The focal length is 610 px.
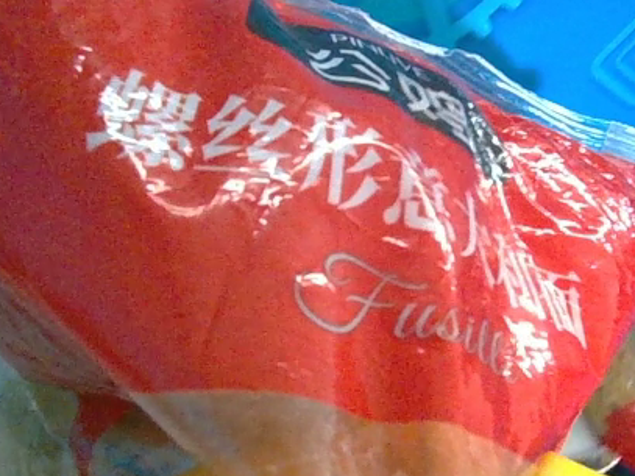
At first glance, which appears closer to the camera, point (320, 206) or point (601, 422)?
point (320, 206)

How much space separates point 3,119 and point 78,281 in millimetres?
21

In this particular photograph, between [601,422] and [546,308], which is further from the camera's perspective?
[601,422]

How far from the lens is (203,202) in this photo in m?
0.069

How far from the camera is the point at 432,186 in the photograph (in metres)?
0.075

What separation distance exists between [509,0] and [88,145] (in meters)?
0.520

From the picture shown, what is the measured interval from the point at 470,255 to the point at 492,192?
12 mm

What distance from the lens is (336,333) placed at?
6.5cm

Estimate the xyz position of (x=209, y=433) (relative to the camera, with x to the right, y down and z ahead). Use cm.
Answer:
(-1.1, 2.0, 6.4)

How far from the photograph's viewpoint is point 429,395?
6.5 centimetres

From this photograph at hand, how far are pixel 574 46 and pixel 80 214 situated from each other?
0.595 m

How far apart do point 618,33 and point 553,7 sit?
0.092 m

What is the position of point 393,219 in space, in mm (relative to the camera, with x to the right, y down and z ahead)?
(9, -2, 71)

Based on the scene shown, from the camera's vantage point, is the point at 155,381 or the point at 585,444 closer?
the point at 155,381

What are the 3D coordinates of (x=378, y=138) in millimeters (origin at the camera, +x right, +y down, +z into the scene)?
(8, -13, 76)

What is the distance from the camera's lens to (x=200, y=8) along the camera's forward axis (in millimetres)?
80

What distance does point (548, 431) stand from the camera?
0.226ft

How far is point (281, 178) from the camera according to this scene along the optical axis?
71mm

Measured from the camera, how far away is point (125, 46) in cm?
7.4

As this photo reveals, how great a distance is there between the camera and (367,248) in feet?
0.229
